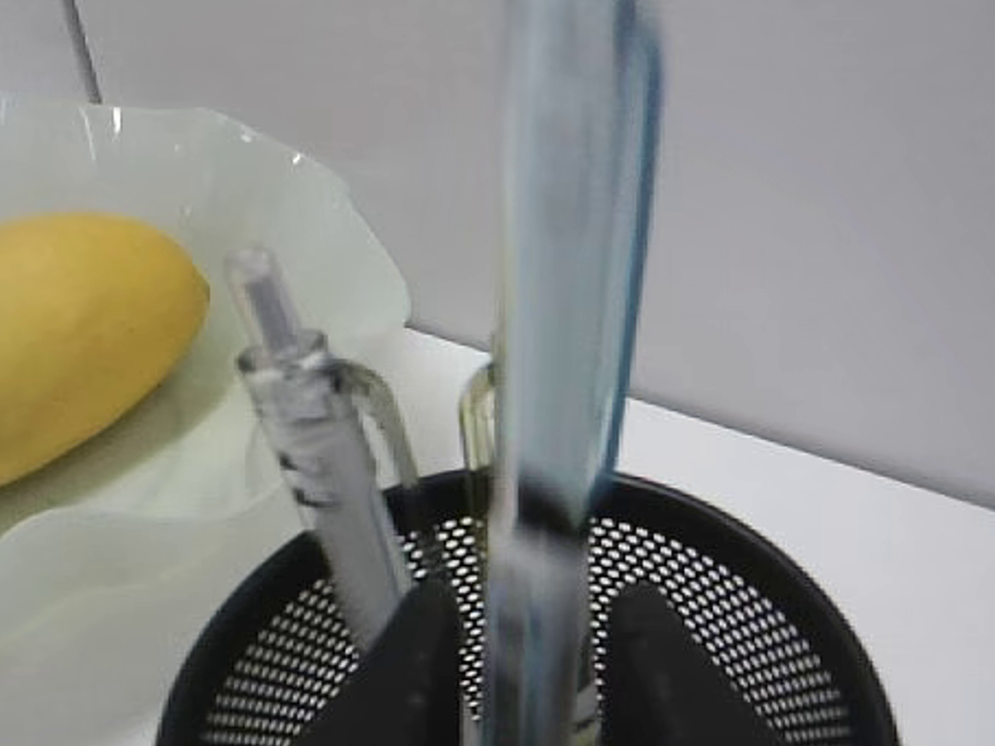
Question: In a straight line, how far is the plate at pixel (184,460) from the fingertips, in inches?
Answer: roughly 7.8 in

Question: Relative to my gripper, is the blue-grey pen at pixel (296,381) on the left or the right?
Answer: left

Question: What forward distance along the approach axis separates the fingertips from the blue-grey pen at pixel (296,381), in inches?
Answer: roughly 0.4 in

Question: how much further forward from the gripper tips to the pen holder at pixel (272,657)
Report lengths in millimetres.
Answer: roughly 19 mm

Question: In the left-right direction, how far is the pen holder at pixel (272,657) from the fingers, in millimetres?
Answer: left: 34 mm

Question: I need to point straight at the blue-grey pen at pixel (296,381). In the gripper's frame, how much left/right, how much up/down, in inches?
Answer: left: 1.0 in, up: 1.3 in

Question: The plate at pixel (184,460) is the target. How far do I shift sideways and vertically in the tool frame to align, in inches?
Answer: left: 3.6 in, down: 2.0 in

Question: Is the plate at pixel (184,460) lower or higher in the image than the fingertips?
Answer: higher

